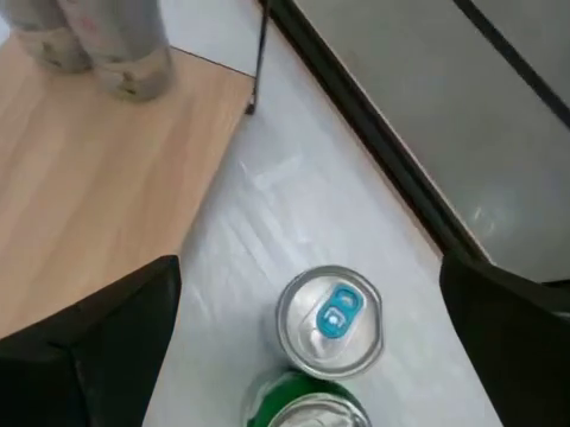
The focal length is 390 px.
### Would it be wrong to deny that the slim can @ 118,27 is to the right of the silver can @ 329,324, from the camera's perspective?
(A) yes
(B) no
(B)

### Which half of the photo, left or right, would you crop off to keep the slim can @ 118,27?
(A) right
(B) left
(A)

